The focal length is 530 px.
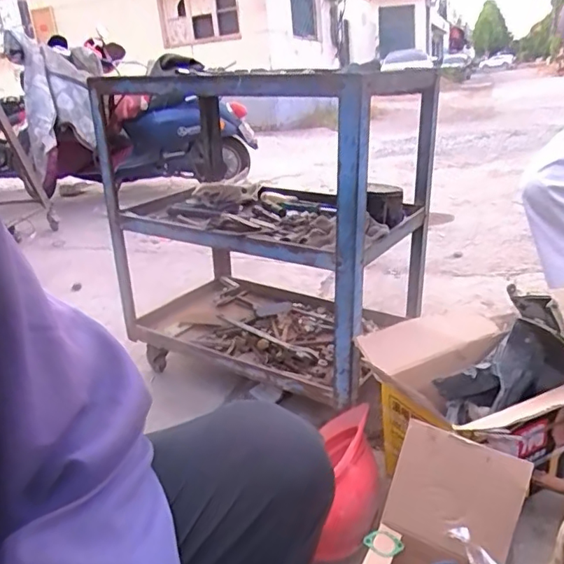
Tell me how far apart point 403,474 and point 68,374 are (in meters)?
0.513

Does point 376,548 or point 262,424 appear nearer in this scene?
point 262,424

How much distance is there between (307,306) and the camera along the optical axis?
4.586ft

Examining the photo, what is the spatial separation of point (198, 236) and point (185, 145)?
1.832 meters

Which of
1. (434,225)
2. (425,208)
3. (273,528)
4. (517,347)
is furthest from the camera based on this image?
(434,225)

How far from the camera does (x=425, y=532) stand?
2.271 ft

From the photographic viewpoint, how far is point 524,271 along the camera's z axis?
1724mm

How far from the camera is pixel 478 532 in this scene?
2.201 feet

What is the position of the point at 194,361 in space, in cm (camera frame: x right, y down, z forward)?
(-20.0, 18.1, 121.5)

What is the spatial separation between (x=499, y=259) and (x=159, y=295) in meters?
1.155

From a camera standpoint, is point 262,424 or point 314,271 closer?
point 262,424

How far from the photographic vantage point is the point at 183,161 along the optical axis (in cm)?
280.7

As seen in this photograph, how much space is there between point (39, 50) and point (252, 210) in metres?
1.842

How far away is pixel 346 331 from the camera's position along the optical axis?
971mm

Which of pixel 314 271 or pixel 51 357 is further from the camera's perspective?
pixel 314 271

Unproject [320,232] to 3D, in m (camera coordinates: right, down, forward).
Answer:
(0.075, -0.095, 1.032)

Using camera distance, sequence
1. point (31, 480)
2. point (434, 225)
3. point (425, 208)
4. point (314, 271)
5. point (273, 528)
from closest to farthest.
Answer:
point (31, 480) → point (273, 528) → point (425, 208) → point (314, 271) → point (434, 225)

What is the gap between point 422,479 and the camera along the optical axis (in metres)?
0.701

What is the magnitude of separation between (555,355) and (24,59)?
2.564 metres

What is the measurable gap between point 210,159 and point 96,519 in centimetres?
121.7

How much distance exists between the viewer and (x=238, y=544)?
15.68 inches

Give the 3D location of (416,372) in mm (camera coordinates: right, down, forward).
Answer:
(242, 163, 960)

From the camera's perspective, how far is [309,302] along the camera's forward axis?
4.627ft
